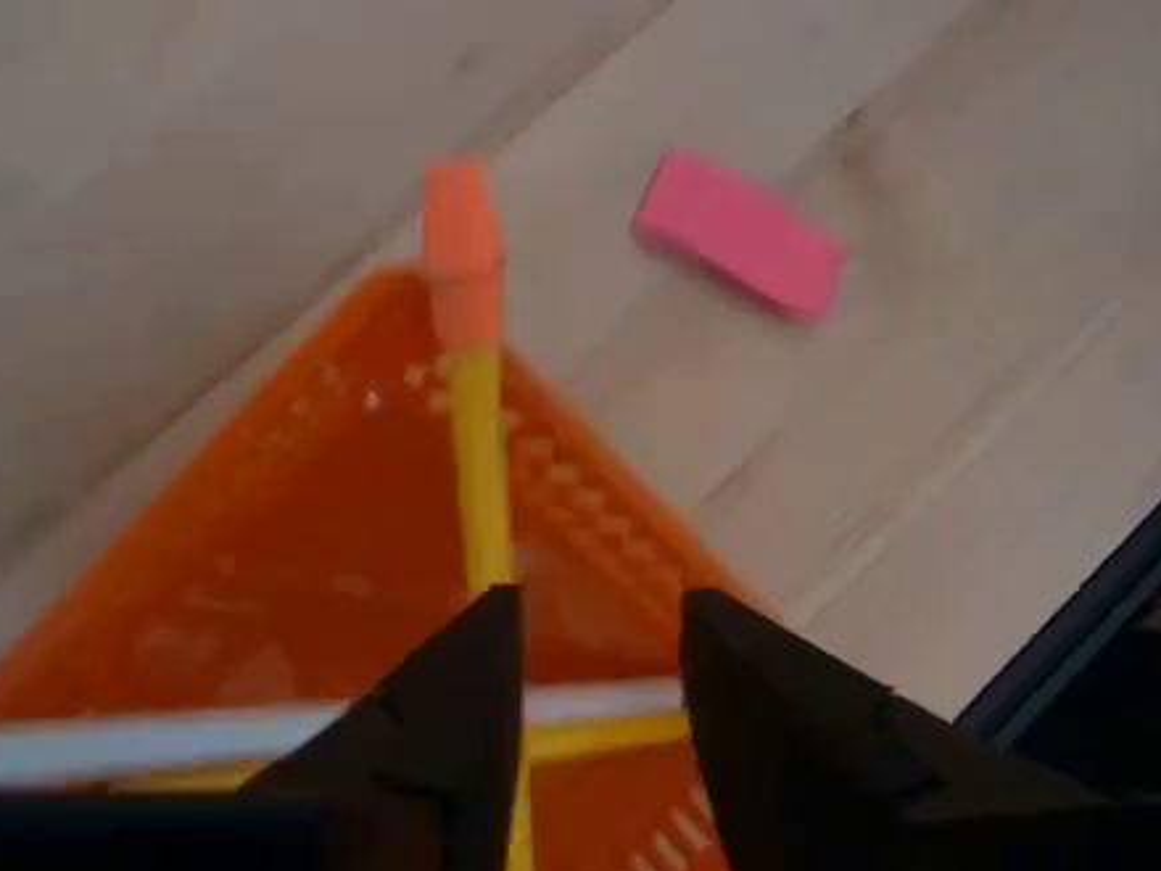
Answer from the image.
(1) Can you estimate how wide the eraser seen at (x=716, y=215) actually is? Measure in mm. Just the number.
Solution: 24
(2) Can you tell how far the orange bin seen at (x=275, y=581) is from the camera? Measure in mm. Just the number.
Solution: 187
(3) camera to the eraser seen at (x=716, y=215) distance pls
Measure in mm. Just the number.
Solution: 211
